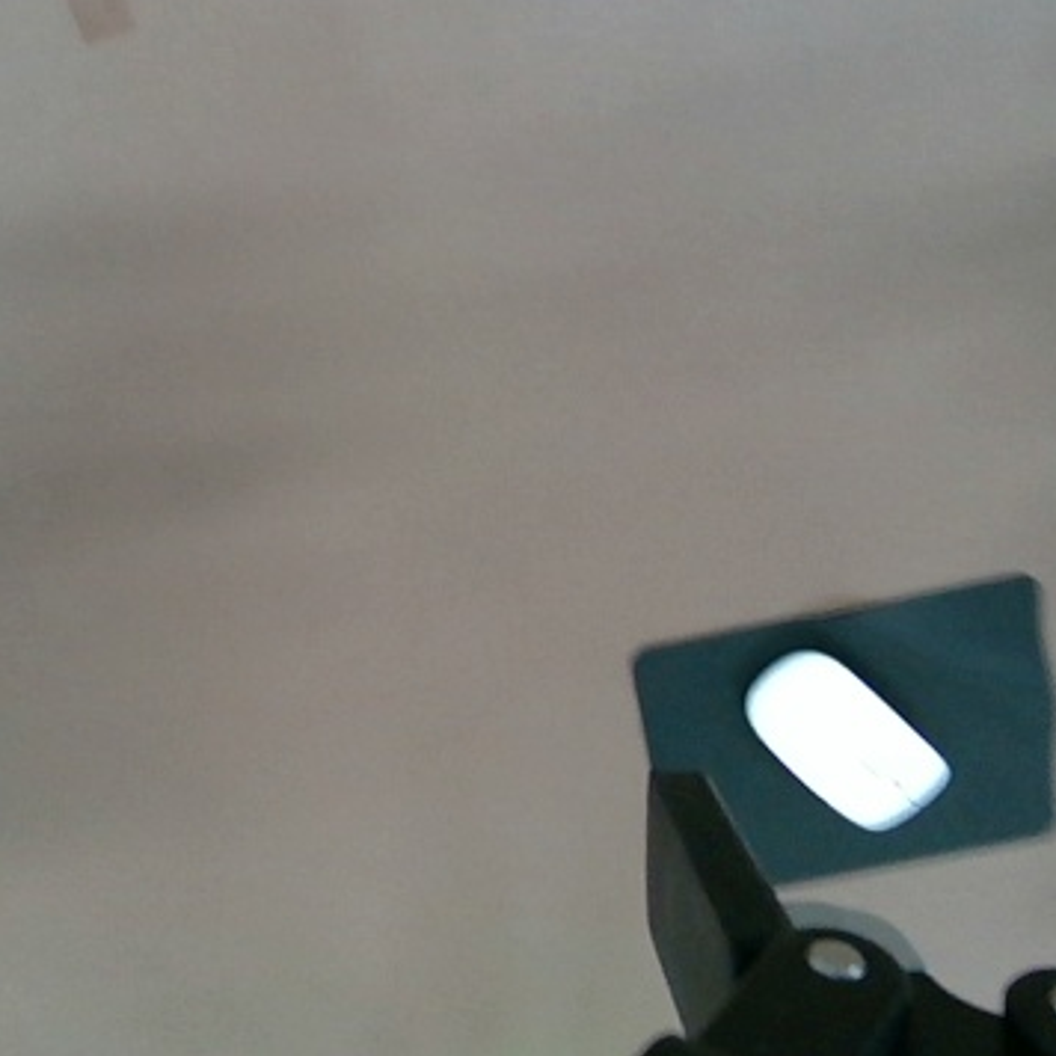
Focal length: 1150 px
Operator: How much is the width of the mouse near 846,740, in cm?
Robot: Probably around 5.5 cm.
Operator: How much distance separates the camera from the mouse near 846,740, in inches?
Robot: About 22.1 in from the camera.
